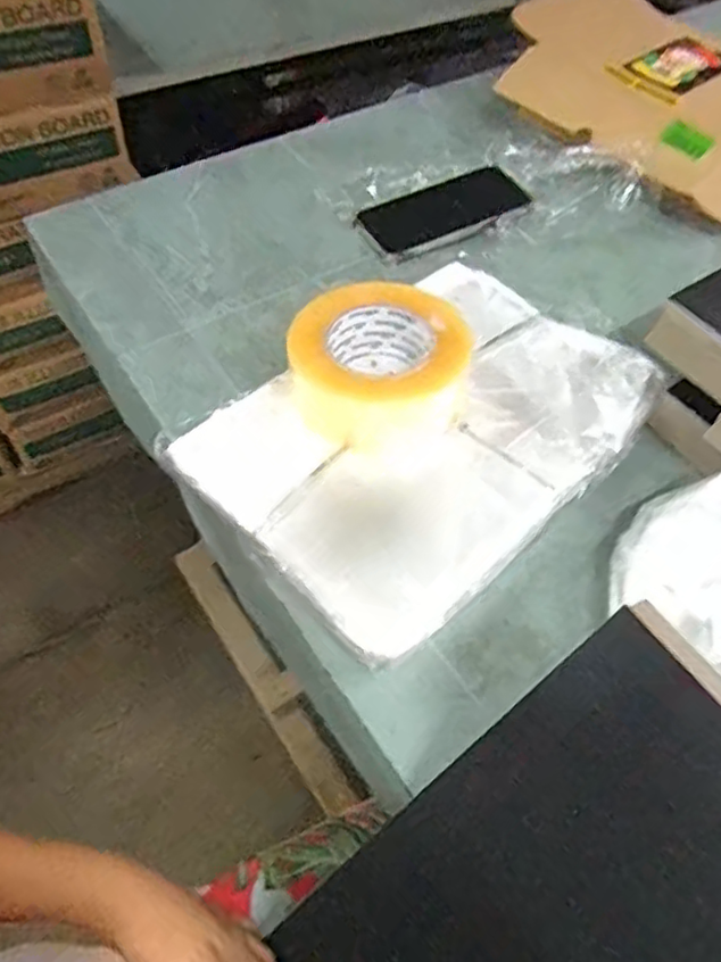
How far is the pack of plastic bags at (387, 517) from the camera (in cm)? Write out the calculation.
Edges: (335, 633), (637, 350)
Physical size parallel to the image plane ~ 30.9 cm
Apparent size = sqrt((637 - 335)**2 + (633 - 350)**2) = 414 px
Focal length ~ 710 px
Depth = focal length * physical size / apparent size = 710 * 30.9 / 414 = 53.0 cm
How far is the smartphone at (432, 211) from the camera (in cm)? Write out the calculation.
Edges: (371, 239), (521, 187)
Physical size parallel to the image plane ~ 15.6 cm
Apparent size = sqrt((521 - 371)**2 + (239 - 187)**2) = 159 px
Depth = focal length * physical size / apparent size = 710 * 15.6 / 159 = 69.7 cm
